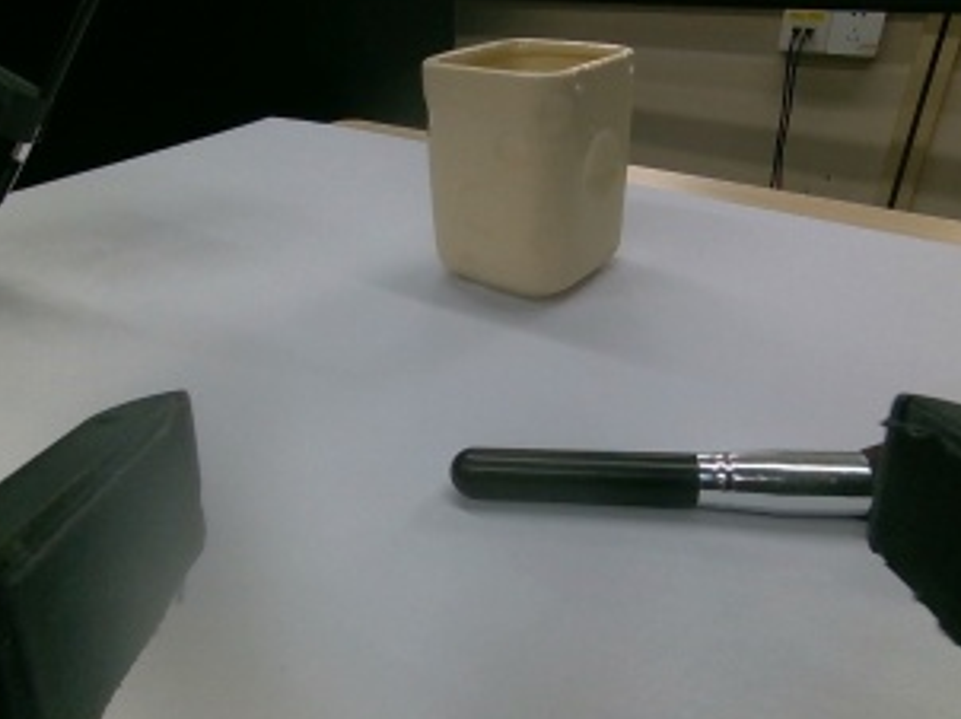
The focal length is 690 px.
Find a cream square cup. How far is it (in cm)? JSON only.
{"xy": [523, 97], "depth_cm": 29.0}
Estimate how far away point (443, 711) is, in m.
0.17
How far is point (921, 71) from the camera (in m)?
1.22
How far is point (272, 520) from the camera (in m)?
0.23
